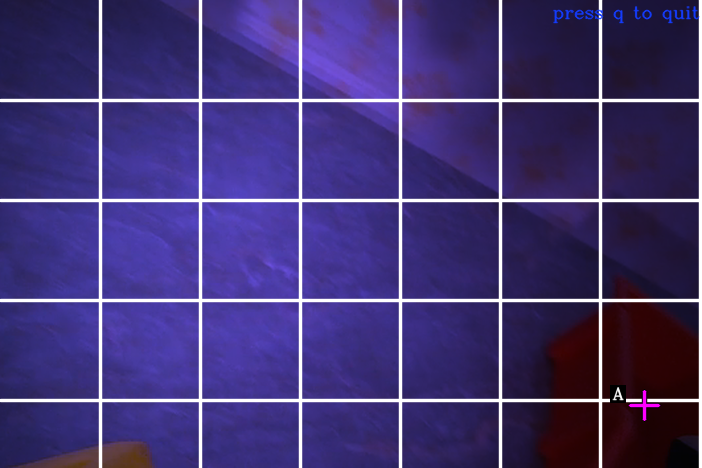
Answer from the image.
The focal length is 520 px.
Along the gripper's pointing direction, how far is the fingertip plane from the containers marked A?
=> 0.283 m
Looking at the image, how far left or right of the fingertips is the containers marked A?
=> 0.204 m to the right
